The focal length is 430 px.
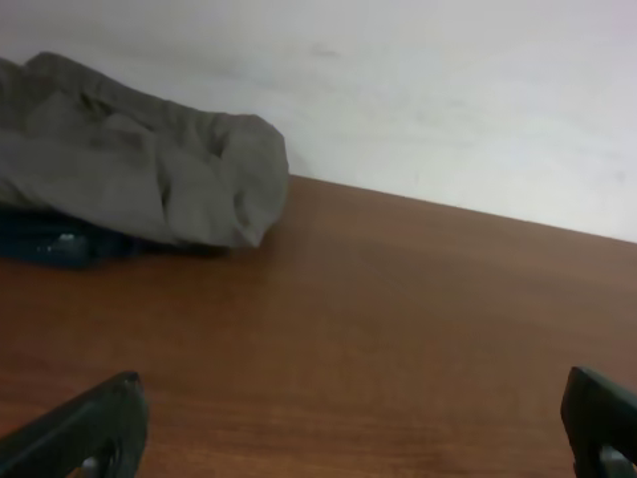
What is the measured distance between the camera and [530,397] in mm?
330

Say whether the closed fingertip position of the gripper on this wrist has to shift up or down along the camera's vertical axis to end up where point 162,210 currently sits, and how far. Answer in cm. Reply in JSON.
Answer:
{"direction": "up", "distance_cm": 5.8}

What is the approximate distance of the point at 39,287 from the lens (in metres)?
0.356

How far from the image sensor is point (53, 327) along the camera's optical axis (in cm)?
32.4

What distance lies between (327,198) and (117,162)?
270 mm

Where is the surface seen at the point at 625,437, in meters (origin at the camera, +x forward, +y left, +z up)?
(0.069, -0.053, -0.034)

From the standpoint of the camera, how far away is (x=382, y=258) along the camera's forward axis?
477 mm

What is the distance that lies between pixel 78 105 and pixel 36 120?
77 mm

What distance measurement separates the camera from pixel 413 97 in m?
0.560

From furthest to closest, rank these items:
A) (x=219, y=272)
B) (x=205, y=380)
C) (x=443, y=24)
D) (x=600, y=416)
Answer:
1. (x=443, y=24)
2. (x=219, y=272)
3. (x=205, y=380)
4. (x=600, y=416)

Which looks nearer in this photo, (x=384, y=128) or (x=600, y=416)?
(x=600, y=416)

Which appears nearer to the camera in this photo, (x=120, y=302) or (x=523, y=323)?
(x=120, y=302)

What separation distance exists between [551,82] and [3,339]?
624mm

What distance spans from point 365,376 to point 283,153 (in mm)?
293

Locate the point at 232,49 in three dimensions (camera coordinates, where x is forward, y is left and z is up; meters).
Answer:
(0.553, 0.106, 0.238)

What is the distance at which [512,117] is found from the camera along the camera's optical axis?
0.560 meters

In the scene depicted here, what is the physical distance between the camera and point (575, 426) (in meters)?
0.086

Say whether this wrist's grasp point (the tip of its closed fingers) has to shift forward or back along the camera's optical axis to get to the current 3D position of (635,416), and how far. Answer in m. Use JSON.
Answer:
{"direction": "back", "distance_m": 0.028}

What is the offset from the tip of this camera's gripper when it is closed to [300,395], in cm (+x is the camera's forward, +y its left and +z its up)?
(21.0, 2.0, -7.6)

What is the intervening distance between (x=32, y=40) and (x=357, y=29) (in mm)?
407

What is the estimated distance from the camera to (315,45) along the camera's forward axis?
0.541 metres

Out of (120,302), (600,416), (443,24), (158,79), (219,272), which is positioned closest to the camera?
(600,416)

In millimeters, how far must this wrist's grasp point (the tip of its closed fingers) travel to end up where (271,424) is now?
208

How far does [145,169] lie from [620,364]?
1.540 ft

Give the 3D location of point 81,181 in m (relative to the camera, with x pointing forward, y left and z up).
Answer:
(0.360, 0.187, 0.046)

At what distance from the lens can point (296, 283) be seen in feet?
1.352
